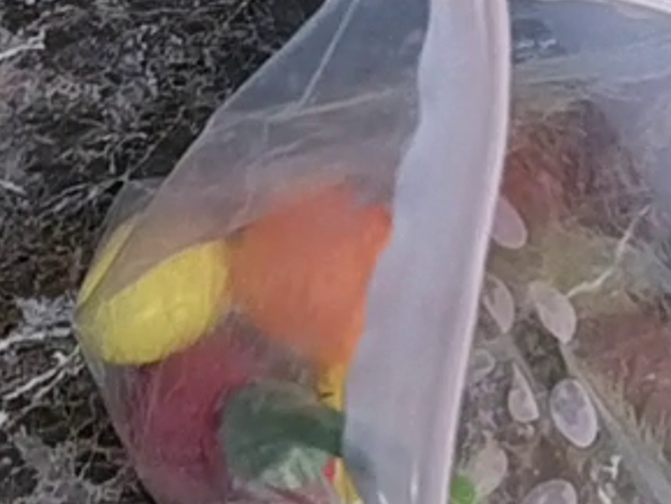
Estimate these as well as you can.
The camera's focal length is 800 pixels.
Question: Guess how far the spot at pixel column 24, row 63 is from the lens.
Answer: approx. 38.4 centimeters

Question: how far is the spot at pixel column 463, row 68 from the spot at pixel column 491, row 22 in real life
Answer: approx. 0.6 centimeters

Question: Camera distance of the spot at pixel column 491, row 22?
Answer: approx. 8.9 centimeters

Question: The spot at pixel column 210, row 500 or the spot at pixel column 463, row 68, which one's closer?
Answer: the spot at pixel column 463, row 68

